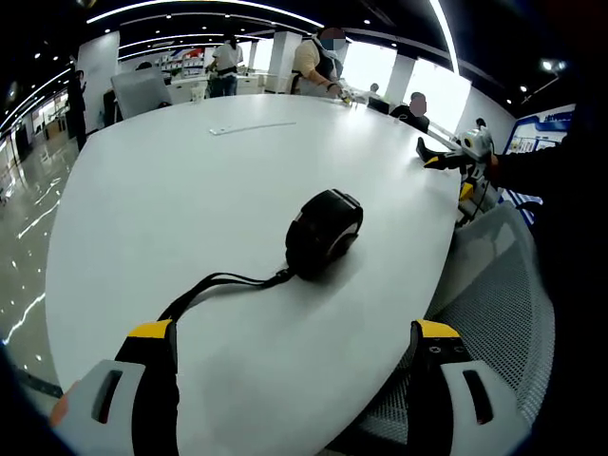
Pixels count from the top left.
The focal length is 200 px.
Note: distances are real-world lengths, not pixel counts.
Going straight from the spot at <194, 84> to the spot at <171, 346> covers 3.431 m.
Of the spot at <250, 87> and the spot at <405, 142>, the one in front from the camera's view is the spot at <405, 142>.
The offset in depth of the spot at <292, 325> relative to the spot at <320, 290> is -0.034 m.
